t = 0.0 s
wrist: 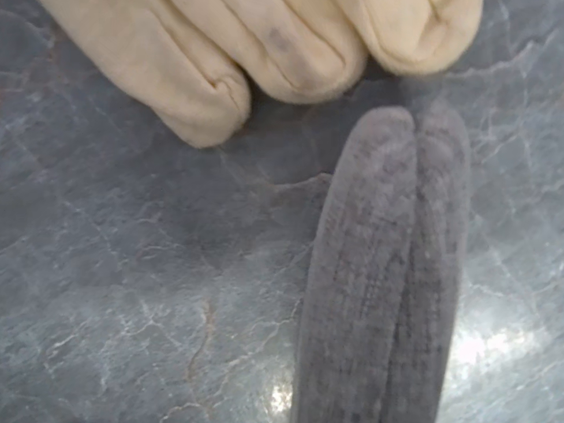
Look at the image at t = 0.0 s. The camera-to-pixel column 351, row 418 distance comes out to 0.071 m.
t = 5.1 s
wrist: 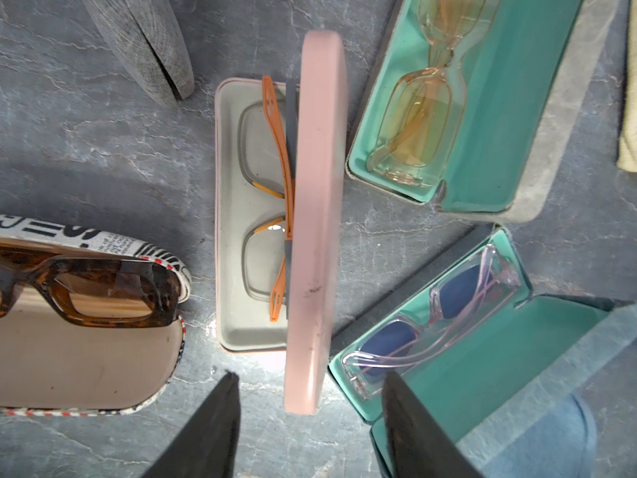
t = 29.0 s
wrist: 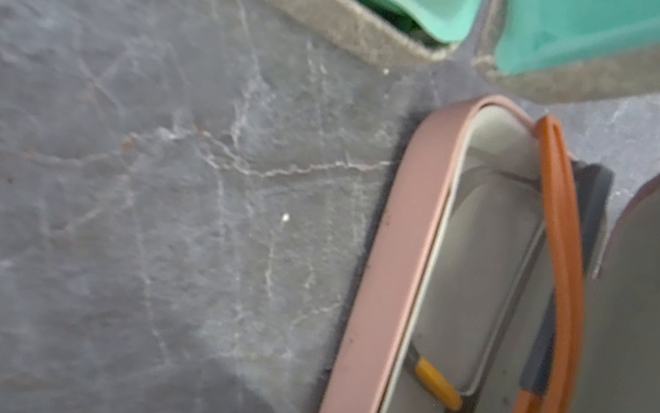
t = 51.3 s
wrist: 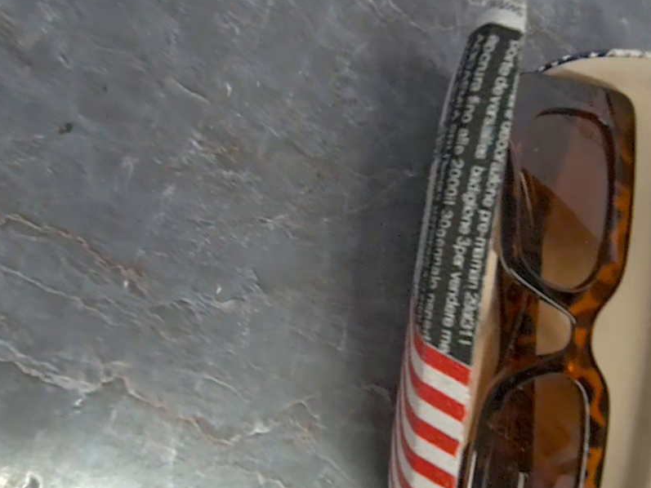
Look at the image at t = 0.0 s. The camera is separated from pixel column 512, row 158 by 0.116 m.
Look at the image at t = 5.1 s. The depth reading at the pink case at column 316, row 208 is 0.111 m.
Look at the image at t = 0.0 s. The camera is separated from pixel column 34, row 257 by 0.137 m.
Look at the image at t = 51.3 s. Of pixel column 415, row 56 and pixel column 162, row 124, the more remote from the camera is pixel column 415, row 56.
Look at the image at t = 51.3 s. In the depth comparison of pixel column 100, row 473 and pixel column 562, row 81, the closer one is pixel column 100, row 473.
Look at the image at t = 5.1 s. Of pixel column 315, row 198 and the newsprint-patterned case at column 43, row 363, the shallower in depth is pixel column 315, row 198.
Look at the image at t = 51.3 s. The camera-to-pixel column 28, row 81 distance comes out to 0.134 m.
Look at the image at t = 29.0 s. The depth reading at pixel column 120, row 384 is 0.074 m.
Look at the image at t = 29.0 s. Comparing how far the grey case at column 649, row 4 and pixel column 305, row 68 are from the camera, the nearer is the grey case at column 649, row 4.
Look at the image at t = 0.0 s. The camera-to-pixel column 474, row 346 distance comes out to 0.128 m.
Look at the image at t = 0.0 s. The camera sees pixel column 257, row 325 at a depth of 0.134 m.
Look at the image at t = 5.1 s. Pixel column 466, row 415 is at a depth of 0.155 m.
